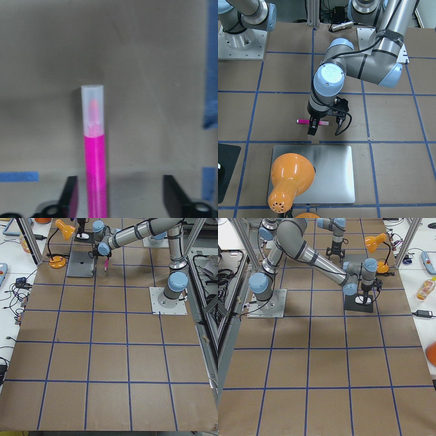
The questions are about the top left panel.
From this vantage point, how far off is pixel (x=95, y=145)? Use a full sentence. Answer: The camera is separated from pixel (x=95, y=145) by 7.1 inches.
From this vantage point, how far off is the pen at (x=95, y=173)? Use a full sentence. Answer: The camera is separated from the pen at (x=95, y=173) by 7.3 inches.
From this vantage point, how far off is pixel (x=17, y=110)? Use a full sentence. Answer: The camera is separated from pixel (x=17, y=110) by 7.5 inches.
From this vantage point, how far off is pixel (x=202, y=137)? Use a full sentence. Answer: The camera is separated from pixel (x=202, y=137) by 7.3 inches.
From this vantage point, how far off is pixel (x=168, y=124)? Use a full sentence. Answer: The camera is separated from pixel (x=168, y=124) by 7.3 inches.
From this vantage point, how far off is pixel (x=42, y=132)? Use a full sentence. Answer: The camera is separated from pixel (x=42, y=132) by 7.7 inches.
